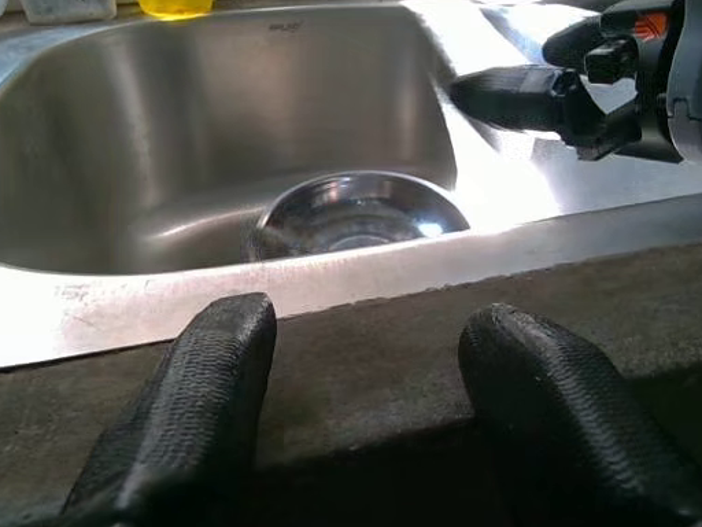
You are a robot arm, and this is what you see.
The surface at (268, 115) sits 55.7 cm from the camera.
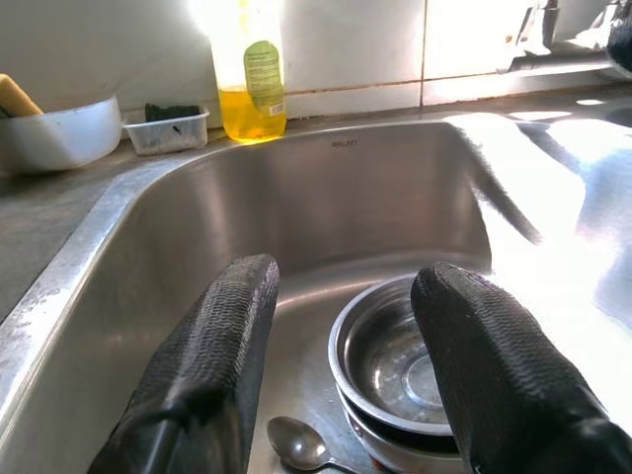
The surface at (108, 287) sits 23.2 cm from the camera.
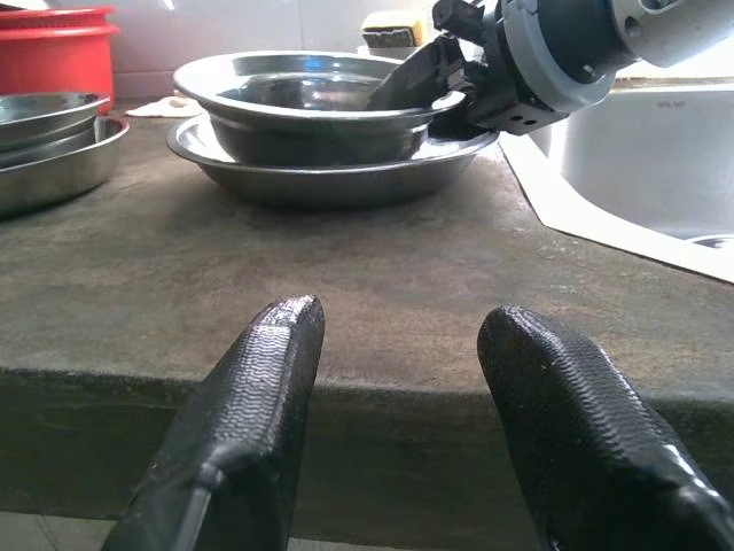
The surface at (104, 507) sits 17.0 cm from the camera.
